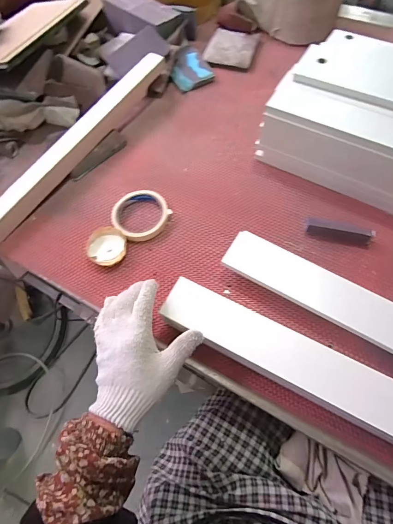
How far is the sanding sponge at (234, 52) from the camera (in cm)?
72.3
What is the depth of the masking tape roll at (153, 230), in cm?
53.9
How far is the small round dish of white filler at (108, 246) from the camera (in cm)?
51.9
